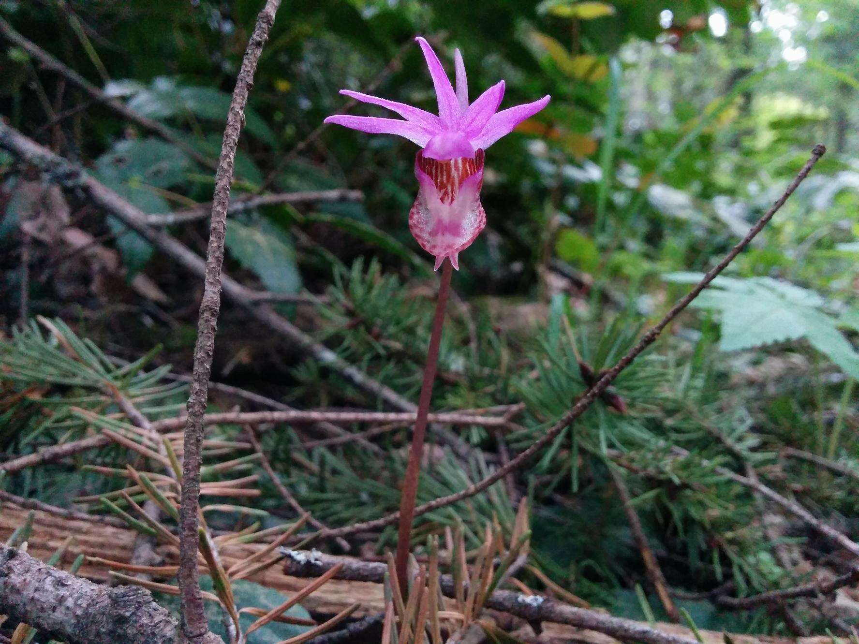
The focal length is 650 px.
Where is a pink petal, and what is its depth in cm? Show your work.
Location: (448, 206)
Edges: (440, 265), (452, 159)
Size in pixels = sqrt((452 - 440)^2 + (265 - 159)^2) = 107 px
Actual size: about 1.5 cm
Distance from the camera = focal length * actual size / size in pixels = 650 * 1.5 / 107 = 9.1 cm
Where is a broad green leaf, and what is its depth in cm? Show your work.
Location: (192, 104)
Edges: (122, 88), (273, 133)
Size in pixels = sqrt((273 - 122)^2 + (133 - 88)^2) = 158 px
Actual size: about 5.8 cm
Distance from the camera = focal length * actual size / size in pixels = 650 * 5.8 / 158 = 23.9 cm
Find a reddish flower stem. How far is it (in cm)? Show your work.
Location: (421, 429)
Edges: (400, 586), (447, 262)
Size in pixels = sqrt((447 - 400)^2 + (586 - 262)^2) = 327 px
Actual size: about 5.4 cm
Distance from the camera = focal length * actual size / size in pixels = 650 * 5.4 / 327 = 10.7 cm
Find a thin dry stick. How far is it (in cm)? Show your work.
Location: (601, 383)
Edges: (325, 533), (824, 149)
Size in pixels = sqrt((824 - 325)^2 + (533 - 149)^2) = 630 px
Actual size: about 10.2 cm
Distance from the camera = focal length * actual size / size in pixels = 650 * 10.2 / 630 = 10.5 cm
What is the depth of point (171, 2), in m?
0.237
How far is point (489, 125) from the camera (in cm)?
9.3
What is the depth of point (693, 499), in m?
0.145
